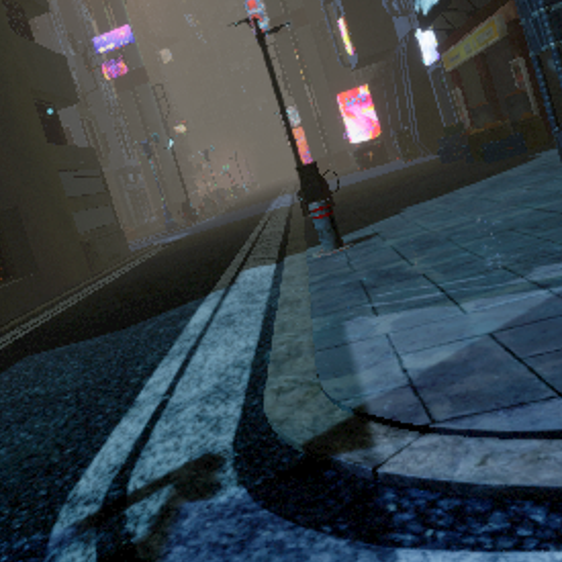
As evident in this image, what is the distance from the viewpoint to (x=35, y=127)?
606 inches

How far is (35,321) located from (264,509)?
26.4ft

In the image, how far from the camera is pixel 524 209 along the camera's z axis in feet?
21.0

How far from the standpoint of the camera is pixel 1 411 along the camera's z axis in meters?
4.54

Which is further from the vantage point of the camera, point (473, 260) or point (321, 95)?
point (321, 95)

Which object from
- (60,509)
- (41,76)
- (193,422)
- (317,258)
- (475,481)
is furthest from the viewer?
(41,76)

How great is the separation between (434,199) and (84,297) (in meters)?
5.81

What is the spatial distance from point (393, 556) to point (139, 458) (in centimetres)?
145

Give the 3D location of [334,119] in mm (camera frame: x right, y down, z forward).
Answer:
(2961, -9955, 40492)

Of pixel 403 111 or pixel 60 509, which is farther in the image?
pixel 403 111

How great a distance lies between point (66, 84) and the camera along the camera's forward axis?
18716mm

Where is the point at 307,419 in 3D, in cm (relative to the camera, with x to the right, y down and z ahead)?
(9, 57, 285)

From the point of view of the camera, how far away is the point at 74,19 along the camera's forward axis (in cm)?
3485

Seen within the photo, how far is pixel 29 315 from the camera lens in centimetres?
1045

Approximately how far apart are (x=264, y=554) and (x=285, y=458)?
68cm

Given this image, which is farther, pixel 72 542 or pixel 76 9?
pixel 76 9

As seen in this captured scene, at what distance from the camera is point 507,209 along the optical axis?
6.67m

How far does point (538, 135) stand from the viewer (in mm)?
12683

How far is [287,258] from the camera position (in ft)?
26.4

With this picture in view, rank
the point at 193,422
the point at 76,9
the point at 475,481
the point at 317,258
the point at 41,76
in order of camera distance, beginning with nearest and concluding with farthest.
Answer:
the point at 475,481 → the point at 193,422 → the point at 317,258 → the point at 41,76 → the point at 76,9

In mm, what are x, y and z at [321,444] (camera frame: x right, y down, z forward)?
(130, 607, 2571)

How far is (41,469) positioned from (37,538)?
2.55 feet

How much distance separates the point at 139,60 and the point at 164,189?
8372 mm
